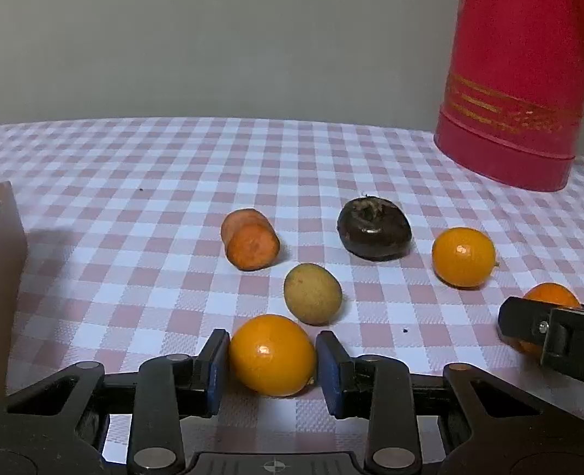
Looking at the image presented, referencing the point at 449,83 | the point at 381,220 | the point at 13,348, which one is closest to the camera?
the point at 13,348

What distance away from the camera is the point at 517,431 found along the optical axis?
63mm

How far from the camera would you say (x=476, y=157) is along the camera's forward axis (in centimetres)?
34.0

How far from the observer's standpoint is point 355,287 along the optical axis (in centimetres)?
21.1

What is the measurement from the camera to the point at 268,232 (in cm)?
21.2

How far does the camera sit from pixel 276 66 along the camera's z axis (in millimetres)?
423

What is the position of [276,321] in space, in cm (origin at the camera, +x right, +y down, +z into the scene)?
(-0.5, 3.0, 14.4)

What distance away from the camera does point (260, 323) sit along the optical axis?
14.3 centimetres

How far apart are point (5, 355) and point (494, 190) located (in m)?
0.36

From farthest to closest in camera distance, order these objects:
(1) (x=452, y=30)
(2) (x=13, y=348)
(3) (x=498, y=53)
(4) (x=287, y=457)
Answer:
(1) (x=452, y=30) > (3) (x=498, y=53) > (2) (x=13, y=348) > (4) (x=287, y=457)

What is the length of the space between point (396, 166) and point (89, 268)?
0.26 meters

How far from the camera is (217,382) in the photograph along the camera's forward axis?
0.11 metres

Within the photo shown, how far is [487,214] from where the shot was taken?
0.28 meters

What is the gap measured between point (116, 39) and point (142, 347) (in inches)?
15.38

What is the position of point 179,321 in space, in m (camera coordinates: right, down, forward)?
(-0.052, 0.039, 0.182)

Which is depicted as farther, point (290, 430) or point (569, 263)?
point (569, 263)

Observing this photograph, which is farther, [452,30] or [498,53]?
[452,30]

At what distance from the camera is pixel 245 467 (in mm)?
59

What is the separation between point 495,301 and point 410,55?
0.31 metres

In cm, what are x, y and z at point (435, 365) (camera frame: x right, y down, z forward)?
(6.5, 5.7, 16.8)

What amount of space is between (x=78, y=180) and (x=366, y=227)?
0.740ft

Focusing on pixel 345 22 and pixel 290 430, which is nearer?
pixel 290 430

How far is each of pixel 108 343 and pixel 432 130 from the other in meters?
0.42
